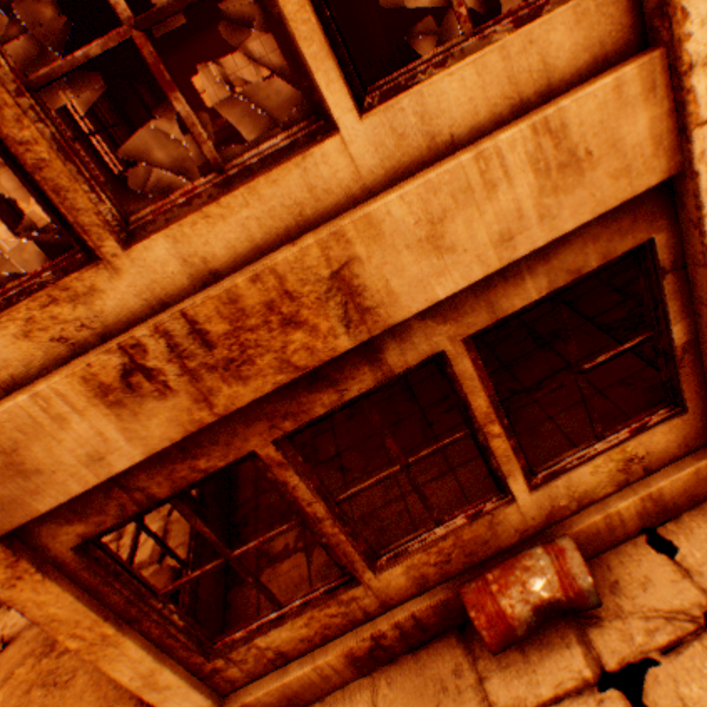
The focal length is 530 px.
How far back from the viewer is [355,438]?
647cm

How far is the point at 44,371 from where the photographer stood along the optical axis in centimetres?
304

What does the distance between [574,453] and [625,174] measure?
2.16 metres

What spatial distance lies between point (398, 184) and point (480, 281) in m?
0.79

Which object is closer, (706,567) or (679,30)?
(679,30)

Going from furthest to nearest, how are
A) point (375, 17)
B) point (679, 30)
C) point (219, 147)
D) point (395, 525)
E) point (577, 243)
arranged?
point (219, 147) > point (375, 17) > point (395, 525) > point (577, 243) > point (679, 30)

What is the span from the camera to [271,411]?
11.1ft

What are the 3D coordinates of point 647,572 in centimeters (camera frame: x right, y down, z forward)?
(228, 169, 400)

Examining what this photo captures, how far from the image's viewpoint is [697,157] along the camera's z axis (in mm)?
2870

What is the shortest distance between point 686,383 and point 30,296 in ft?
14.2

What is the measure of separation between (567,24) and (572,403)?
3564mm

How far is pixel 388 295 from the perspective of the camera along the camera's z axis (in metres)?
3.03

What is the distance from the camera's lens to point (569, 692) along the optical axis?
12.1 feet

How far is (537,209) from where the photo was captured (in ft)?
9.64

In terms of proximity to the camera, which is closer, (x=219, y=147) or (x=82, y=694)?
(x=82, y=694)

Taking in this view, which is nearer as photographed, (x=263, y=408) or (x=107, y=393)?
(x=107, y=393)

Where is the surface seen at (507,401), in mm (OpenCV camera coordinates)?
(1686, 525, 5716)

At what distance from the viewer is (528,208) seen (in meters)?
2.93

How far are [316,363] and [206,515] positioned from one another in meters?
3.51

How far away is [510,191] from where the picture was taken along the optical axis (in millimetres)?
2868

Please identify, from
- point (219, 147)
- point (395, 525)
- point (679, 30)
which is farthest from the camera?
point (219, 147)

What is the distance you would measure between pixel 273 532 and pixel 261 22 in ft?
82.4

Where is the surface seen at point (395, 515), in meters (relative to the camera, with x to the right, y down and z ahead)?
(0.42, 1.58, 5.21)
